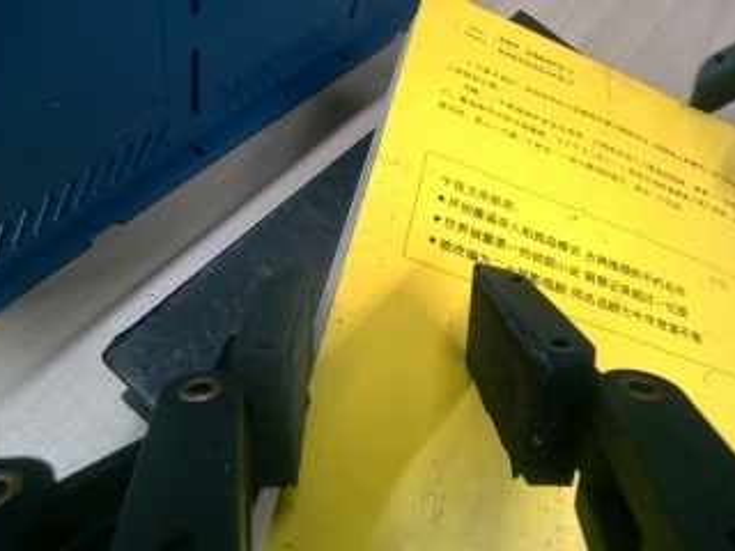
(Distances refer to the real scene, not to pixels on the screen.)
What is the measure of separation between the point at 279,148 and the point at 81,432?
0.381 feet

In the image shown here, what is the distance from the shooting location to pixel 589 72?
0.173 m

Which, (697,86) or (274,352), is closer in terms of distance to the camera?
(274,352)

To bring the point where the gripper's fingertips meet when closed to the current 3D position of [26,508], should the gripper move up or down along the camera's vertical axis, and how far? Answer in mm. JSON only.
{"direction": "down", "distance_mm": 17}

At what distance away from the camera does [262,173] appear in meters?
0.180

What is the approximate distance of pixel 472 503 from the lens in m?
0.085

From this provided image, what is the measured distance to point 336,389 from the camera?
8.6 centimetres

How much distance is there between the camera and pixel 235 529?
0.153 feet

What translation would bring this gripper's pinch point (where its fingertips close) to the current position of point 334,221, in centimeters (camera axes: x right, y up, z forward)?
(-1.4, 2.2, 2.2)

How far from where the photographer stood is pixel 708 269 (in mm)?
141

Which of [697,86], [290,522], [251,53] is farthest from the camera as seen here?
[697,86]

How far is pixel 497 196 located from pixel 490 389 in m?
0.055

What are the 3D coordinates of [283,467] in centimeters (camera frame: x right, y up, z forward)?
(-1.2, -2.8, 7.2)

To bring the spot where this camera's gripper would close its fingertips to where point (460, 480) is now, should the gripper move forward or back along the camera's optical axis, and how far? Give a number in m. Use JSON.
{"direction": "back", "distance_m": 0.027}

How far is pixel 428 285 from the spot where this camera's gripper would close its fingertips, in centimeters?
1.6

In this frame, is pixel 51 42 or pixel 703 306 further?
pixel 703 306

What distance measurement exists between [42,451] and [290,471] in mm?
89

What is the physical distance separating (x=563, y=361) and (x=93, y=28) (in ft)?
0.363

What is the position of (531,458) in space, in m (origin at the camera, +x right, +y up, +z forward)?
(0.024, -0.027, 0.074)

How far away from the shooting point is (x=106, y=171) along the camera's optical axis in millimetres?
138

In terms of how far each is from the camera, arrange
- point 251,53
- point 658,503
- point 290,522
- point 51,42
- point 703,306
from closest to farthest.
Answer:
1. point 658,503
2. point 290,522
3. point 51,42
4. point 703,306
5. point 251,53

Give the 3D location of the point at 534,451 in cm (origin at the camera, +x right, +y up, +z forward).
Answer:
(2.4, -2.6, 7.4)

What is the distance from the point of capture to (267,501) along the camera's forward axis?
7.6 cm

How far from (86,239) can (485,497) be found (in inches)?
5.06

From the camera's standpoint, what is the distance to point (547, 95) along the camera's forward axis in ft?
0.523

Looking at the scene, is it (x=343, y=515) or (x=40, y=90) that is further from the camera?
(x=40, y=90)

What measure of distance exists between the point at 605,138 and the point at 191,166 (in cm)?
13.4
